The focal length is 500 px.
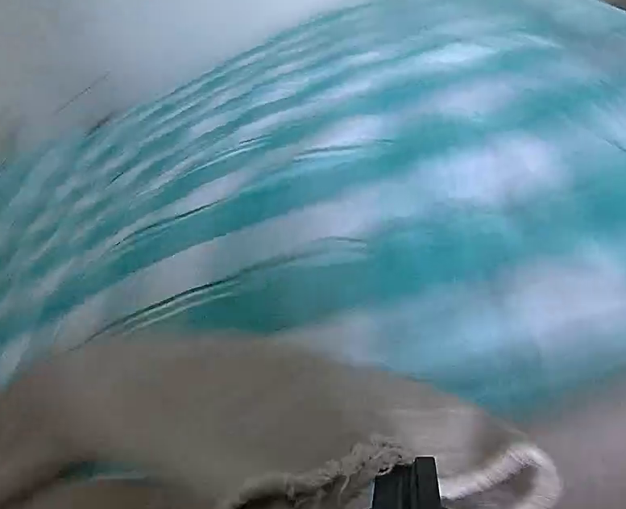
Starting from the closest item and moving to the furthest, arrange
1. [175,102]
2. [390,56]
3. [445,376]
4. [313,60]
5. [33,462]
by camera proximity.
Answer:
[445,376] → [33,462] → [390,56] → [313,60] → [175,102]

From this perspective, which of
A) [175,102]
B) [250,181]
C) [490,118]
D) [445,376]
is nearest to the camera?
[445,376]

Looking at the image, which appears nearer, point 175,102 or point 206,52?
point 175,102

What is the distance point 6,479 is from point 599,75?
0.746 m

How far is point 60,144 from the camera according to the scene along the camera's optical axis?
5.080 ft

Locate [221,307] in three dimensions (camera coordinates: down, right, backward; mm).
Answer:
(46, -84, -449)

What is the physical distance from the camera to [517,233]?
35.2cm

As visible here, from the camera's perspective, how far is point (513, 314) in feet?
0.959

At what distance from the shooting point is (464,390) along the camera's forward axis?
265 mm

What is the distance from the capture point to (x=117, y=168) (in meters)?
1.110

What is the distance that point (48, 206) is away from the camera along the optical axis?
1.197 m

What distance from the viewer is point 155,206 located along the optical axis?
74.4 cm

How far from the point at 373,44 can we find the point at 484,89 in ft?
1.452

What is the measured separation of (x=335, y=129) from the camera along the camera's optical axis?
64.9cm

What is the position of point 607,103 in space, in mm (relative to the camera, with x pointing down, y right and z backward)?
(-166, 286, -428)

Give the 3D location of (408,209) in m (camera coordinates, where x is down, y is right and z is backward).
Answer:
(-0.041, 0.083, -0.438)

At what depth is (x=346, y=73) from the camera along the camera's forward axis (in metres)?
0.844

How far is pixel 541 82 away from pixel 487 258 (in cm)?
31.2

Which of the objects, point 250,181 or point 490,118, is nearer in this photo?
point 490,118

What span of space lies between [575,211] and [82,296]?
0.595m

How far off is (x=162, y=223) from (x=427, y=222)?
1.313ft

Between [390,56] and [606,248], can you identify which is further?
[390,56]

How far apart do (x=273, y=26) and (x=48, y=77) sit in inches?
46.99
